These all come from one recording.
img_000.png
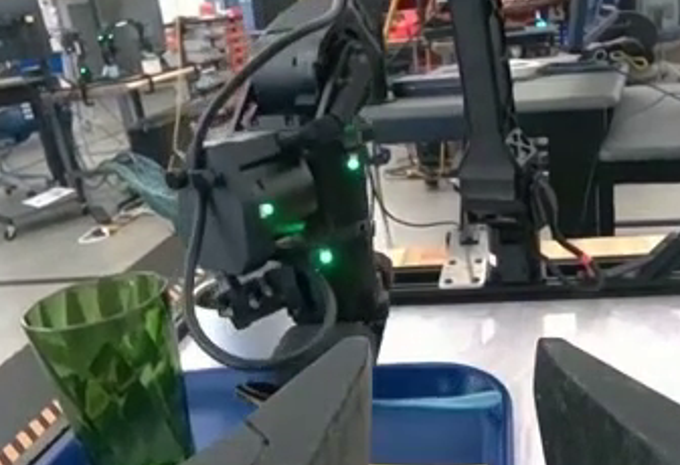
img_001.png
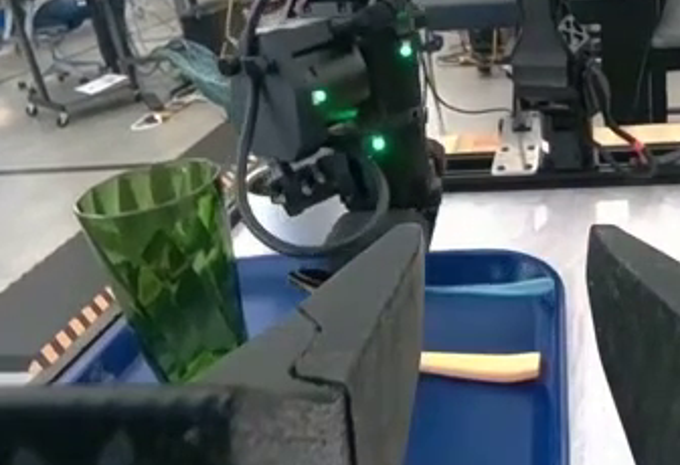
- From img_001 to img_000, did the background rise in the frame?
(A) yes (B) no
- B
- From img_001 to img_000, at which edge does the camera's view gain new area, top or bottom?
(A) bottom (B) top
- B
